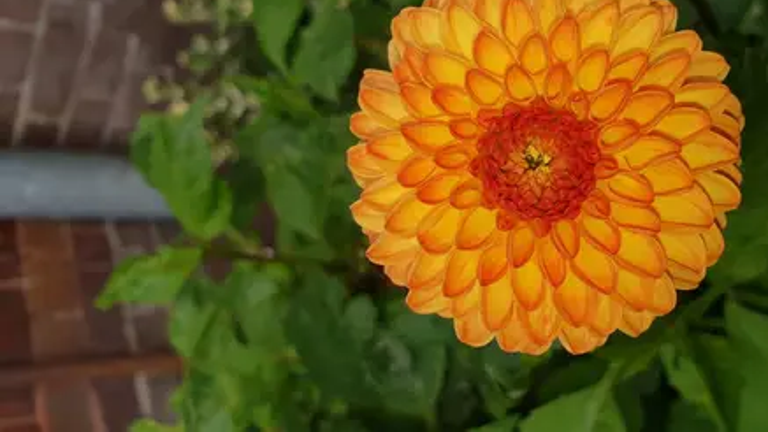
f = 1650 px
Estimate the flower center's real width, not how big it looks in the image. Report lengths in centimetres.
3.0 centimetres

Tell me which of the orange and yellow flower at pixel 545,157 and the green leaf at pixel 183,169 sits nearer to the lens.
The orange and yellow flower

